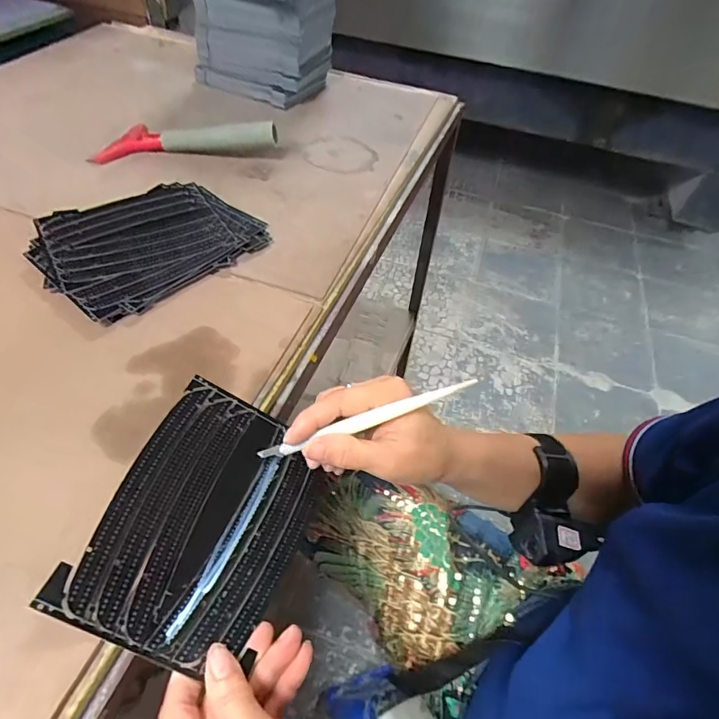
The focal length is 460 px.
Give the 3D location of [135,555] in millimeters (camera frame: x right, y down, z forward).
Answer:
(-128, 111, 264)

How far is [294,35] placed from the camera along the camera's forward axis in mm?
642

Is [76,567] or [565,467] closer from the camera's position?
[76,567]

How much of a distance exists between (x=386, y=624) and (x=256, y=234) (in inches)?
16.89

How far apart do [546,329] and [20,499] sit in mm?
1413

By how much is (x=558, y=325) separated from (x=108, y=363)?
1.372 m

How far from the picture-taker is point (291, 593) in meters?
0.961

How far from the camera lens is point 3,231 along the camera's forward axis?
0.457 m

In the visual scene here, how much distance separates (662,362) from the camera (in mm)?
1348

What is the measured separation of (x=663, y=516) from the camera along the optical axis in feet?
0.838

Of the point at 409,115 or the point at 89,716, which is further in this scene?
the point at 409,115

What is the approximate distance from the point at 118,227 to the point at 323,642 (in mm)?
837

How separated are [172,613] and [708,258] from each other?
6.603 feet

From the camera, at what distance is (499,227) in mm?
1672

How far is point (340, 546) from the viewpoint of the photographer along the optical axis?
21.03 inches

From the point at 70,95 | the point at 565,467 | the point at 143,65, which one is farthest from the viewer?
the point at 143,65

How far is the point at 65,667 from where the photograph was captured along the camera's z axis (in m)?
0.231

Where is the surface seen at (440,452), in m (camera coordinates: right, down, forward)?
(0.054, 0.062, 0.311)

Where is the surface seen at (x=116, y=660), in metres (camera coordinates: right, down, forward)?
(-0.128, 0.158, 0.243)

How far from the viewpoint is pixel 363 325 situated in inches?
42.79

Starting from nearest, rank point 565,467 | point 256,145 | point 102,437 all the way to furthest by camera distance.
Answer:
point 102,437 < point 565,467 < point 256,145

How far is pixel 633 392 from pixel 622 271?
540mm

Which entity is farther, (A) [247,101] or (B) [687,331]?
(B) [687,331]
